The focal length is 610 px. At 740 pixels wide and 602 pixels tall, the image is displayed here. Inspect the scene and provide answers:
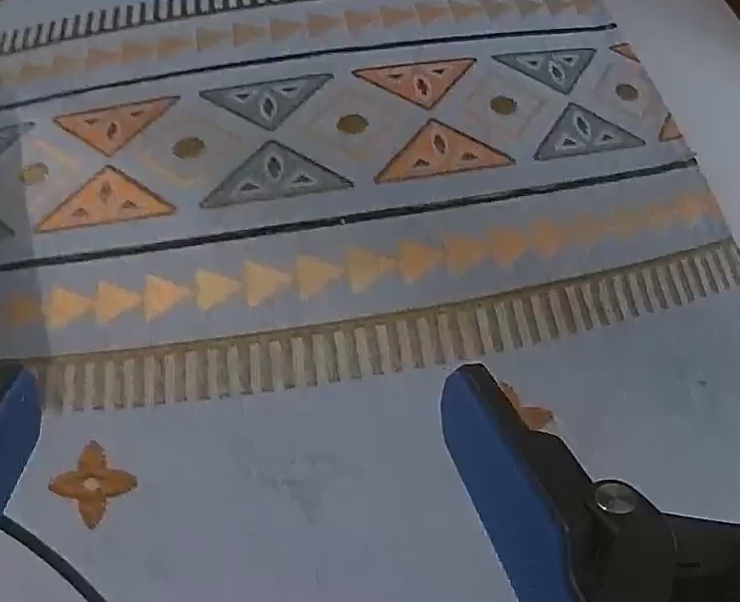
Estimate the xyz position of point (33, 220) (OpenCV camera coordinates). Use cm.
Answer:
(-19.2, -4.3, 31.2)

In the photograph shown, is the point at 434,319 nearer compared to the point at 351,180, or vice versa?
the point at 434,319

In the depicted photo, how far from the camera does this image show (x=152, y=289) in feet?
0.99

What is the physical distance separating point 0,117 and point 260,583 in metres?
0.33

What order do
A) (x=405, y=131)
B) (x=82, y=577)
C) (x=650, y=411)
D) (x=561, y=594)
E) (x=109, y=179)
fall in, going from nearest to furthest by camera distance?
1. (x=561, y=594)
2. (x=82, y=577)
3. (x=650, y=411)
4. (x=109, y=179)
5. (x=405, y=131)

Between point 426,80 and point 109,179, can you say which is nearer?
point 109,179

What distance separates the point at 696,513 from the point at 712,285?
0.13 metres

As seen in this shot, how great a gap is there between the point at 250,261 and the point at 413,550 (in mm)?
167

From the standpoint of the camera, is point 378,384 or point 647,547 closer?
point 647,547

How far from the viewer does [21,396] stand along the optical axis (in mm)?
97

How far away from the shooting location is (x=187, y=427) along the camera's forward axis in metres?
0.28

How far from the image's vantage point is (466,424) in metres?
0.11

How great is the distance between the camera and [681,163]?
363 millimetres

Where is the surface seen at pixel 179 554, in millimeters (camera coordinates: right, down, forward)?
(-79, 117, 252)

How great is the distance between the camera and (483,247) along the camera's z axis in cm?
32.7

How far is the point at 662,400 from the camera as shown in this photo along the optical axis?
298mm

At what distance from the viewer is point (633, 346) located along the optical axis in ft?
1.02

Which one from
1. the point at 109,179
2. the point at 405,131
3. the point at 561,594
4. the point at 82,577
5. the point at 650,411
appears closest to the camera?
the point at 561,594

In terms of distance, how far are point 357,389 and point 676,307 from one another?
187 millimetres

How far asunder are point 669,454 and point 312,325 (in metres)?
0.20

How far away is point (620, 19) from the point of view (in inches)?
16.55

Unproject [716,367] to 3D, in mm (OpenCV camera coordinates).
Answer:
(199, 44, 307)

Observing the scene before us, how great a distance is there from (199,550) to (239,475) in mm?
40
